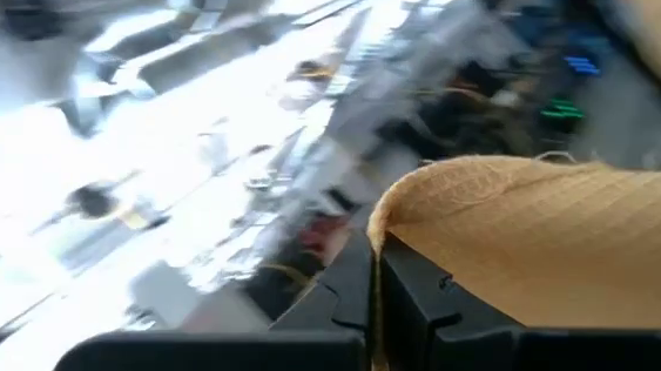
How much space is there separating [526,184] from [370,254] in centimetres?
5.6

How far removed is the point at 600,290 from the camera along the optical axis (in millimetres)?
112

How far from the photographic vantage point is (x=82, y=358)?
1.48 inches

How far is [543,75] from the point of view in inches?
149.16

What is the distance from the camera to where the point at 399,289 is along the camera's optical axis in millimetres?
72

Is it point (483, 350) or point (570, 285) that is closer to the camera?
point (483, 350)

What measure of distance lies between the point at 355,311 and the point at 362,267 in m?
0.017

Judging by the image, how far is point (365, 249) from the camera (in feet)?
0.283

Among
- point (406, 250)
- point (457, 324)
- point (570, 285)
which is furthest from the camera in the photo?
point (570, 285)

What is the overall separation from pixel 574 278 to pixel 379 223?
66 millimetres

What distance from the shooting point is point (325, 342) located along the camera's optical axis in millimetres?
36

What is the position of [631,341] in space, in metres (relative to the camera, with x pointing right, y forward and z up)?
(0.028, 0.034, -0.014)

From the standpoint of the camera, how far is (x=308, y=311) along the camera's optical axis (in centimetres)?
6.1

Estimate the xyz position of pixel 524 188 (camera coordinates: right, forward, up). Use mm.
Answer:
(57, 108, -1)

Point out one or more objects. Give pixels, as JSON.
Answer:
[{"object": "fabric", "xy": [554, 242]}]

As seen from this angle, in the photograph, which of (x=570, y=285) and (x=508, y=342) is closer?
(x=508, y=342)

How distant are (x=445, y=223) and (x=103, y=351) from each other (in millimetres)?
92

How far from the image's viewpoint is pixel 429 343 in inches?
2.50
